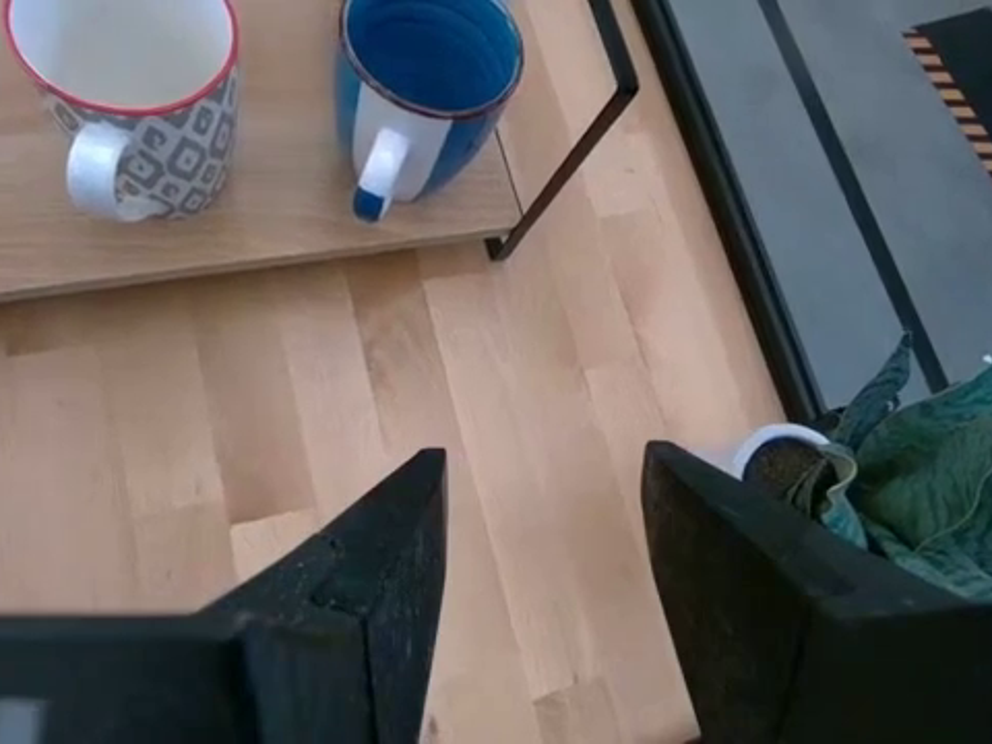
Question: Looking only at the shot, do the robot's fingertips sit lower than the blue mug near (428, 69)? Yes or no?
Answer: Yes

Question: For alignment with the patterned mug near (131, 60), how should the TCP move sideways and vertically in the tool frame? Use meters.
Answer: Left: 0.153 m, up: 0.078 m

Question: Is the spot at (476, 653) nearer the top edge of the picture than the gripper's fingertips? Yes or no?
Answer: No

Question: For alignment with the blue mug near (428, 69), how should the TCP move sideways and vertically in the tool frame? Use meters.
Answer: Left: 0.038 m, up: 0.079 m

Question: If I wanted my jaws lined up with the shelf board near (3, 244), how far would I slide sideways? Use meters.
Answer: Left: 0.238 m

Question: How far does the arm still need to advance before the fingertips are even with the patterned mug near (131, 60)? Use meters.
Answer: 0.202 m

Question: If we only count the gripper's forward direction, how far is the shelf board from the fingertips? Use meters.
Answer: 0.221 m

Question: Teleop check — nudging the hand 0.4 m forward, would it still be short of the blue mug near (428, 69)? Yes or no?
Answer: No

